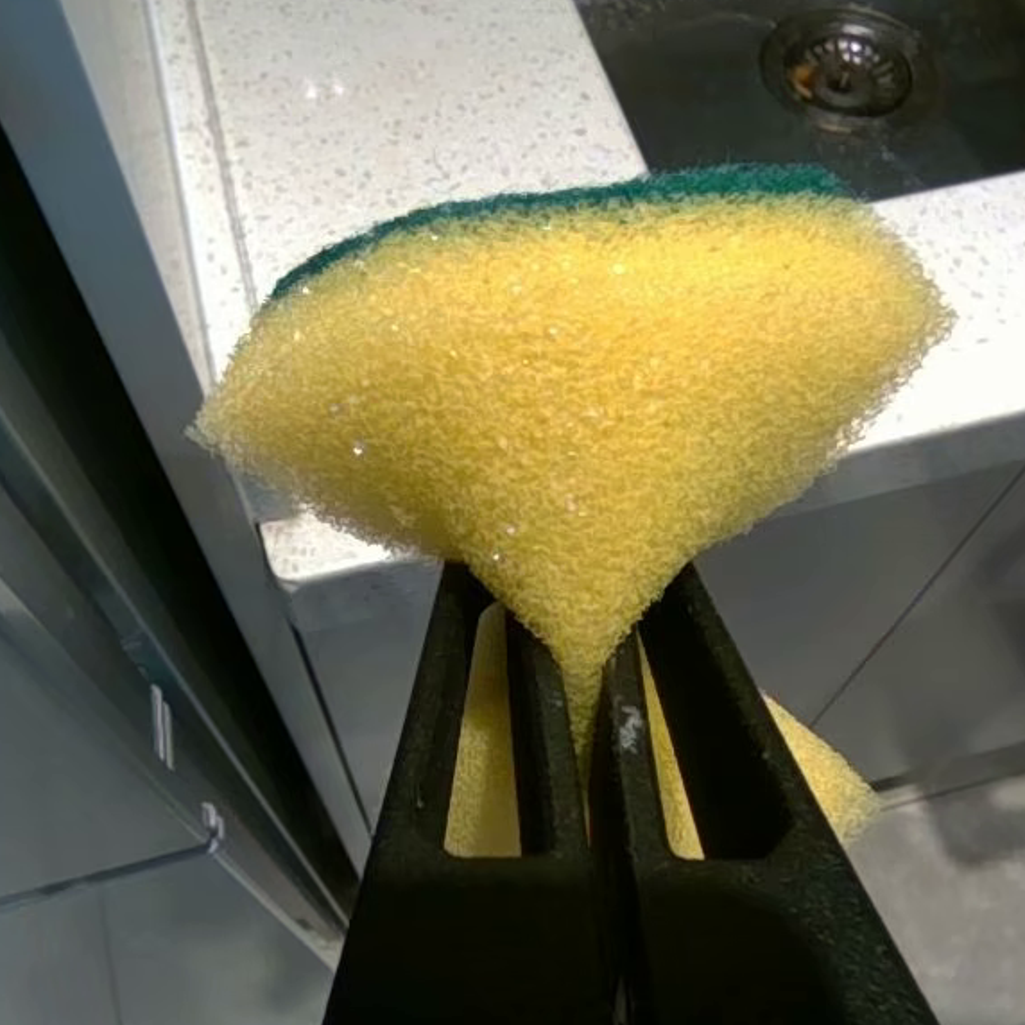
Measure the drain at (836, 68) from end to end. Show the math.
Actual size ≈ 10.9 cm
Edges: (762, 68), (930, 68)
Size in the image = 930 − 762 = 168 px
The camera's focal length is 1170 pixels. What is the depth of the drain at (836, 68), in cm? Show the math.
Depth = focal length × actual size / size in the image = 1170 × 10.9 / 168 = 75.9 cm
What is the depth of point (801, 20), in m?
0.759
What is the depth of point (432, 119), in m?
0.434
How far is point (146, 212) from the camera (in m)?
0.245
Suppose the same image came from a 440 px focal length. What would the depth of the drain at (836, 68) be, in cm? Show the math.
Depth = focal length × actual size / size in the image = 440 × 10.9 / 168 = 28.5 cm
